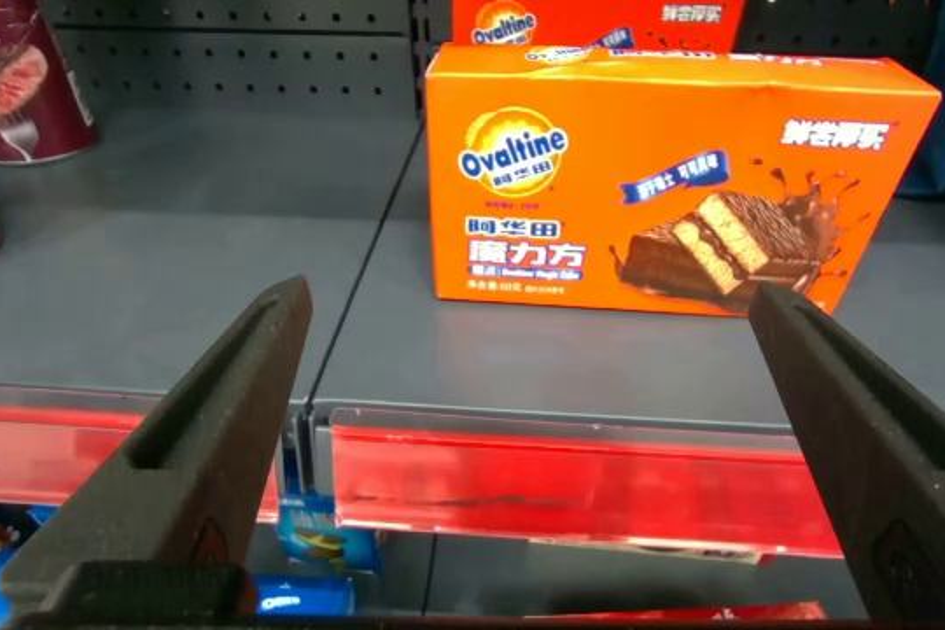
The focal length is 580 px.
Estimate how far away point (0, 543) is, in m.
0.573
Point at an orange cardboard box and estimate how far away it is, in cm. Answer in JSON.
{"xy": [658, 181], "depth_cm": 23.7}
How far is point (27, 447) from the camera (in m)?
0.226
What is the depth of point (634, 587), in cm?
60.0
